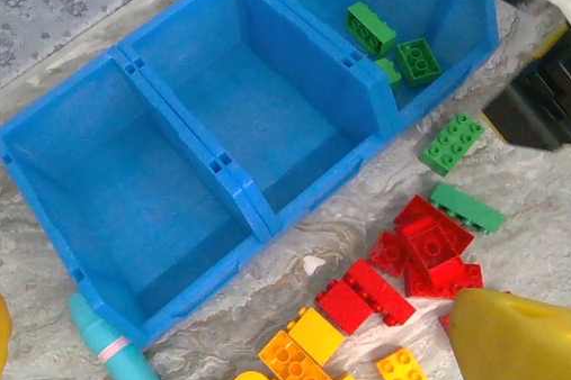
Quick check: is the end effector to the left of the blue tray near (110,154)?
no
right or left: where does the orange lego near (301,374) have to go to get to the blue tray near (110,154)?
left
On screen, is the orange lego near (301,374) positioned down or up compared with the blue tray near (110,154)?
down
